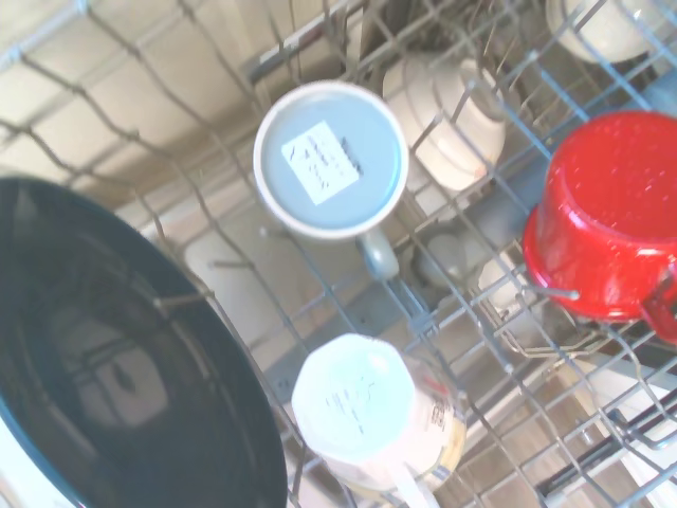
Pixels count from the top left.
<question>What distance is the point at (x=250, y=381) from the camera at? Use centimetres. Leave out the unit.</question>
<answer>37.6</answer>
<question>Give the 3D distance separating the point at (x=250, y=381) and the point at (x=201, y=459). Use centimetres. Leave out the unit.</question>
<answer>7.1</answer>
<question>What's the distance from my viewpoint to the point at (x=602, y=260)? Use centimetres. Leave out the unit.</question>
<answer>29.5</answer>
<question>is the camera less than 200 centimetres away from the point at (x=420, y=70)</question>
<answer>yes</answer>
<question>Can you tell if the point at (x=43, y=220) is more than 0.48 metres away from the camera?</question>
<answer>no</answer>
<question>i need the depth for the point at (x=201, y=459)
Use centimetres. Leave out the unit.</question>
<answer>31.1</answer>
